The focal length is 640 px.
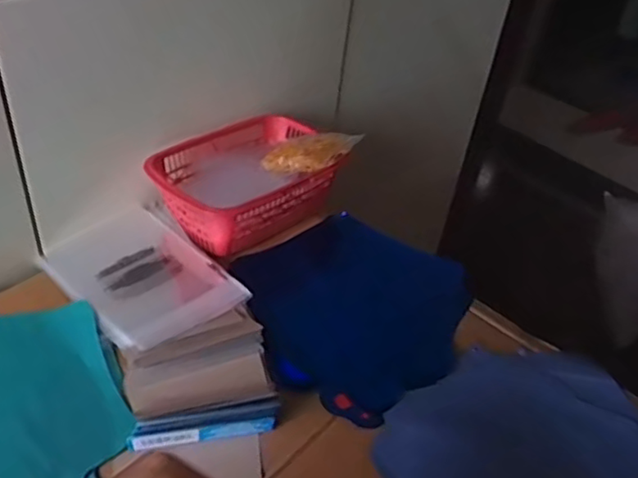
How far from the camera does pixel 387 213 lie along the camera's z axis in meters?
1.54

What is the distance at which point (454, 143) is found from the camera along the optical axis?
4.484ft

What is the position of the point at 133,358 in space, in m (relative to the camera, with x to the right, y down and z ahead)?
(-0.166, 0.108, 0.574)

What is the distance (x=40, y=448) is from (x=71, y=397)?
50 millimetres

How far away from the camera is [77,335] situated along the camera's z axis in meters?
0.59

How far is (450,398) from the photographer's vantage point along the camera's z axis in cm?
59.1

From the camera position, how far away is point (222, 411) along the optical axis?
1.709 ft

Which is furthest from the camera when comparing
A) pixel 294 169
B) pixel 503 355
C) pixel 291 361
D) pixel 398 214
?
pixel 398 214

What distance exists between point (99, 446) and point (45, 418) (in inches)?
2.23

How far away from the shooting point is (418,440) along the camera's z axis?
55.9 centimetres

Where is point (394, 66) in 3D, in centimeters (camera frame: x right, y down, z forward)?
(14.2, -32.6, 121.0)

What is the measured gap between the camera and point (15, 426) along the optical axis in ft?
1.73

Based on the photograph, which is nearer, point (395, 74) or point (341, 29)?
point (341, 29)

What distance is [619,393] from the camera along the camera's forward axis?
2.089 ft

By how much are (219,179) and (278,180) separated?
0.07 m

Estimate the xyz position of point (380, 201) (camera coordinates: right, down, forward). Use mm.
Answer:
(146, -89, 1527)

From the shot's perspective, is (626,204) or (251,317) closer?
(251,317)

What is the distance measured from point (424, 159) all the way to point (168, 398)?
0.98 m

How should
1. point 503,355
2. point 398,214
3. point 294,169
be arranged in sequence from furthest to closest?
point 398,214 > point 294,169 > point 503,355

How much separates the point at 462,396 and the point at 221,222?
0.974 ft

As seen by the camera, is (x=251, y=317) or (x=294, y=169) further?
(x=294, y=169)

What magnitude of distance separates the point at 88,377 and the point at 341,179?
3.330 feet

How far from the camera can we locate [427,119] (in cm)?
131.5
